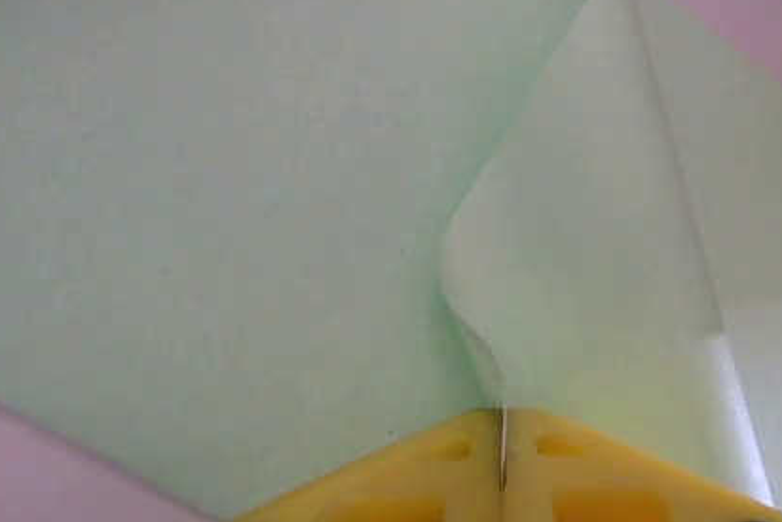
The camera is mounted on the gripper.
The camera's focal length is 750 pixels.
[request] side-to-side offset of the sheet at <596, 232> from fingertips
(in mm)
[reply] right: 14 millimeters
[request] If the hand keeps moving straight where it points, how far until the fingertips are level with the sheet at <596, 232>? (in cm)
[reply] 2.7 centimeters
